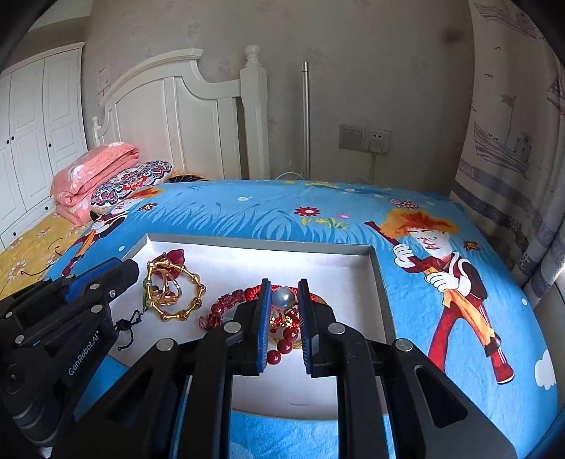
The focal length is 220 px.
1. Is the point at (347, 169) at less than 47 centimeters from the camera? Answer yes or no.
no
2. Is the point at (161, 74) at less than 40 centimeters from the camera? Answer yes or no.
no
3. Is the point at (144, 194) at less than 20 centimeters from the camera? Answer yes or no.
no
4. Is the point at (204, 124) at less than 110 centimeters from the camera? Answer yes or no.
yes
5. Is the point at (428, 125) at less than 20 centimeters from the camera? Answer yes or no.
no
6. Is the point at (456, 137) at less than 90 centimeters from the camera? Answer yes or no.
yes
